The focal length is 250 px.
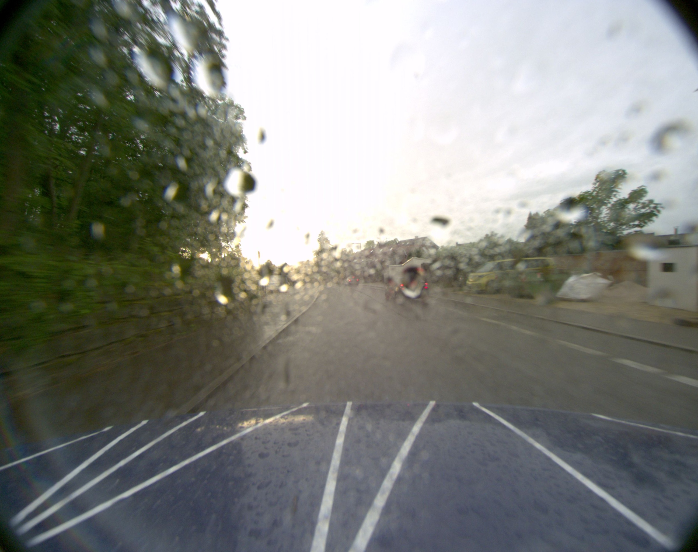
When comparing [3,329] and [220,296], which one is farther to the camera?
[220,296]

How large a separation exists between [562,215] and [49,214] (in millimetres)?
29189

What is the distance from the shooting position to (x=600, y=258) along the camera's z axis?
40.7 ft

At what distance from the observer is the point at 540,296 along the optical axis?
33.9 ft

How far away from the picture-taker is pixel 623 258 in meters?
11.4

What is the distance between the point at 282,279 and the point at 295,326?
2111cm

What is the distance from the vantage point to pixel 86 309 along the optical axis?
425 centimetres

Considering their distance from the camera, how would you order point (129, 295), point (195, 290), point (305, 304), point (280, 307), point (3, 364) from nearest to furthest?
point (3, 364)
point (129, 295)
point (195, 290)
point (280, 307)
point (305, 304)

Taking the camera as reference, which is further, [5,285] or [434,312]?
[434,312]

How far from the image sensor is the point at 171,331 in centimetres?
634

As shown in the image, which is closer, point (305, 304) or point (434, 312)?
point (434, 312)

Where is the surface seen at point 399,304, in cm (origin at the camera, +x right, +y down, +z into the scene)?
(248, 128, 1236)

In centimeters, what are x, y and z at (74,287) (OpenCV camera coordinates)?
(-466, 15, 414)

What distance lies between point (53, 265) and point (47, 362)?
1.55m

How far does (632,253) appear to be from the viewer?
36.1 feet

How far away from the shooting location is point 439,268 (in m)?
25.7

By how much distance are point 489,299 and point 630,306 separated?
4.45 m

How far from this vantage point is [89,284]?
4.60m

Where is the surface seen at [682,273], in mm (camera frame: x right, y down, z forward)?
(9503, -148, 7012)

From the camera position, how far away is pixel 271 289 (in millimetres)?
27451

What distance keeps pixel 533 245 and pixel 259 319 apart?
19337mm

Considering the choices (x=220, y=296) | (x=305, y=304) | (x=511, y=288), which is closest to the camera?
(x=220, y=296)

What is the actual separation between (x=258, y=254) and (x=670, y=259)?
14.7m
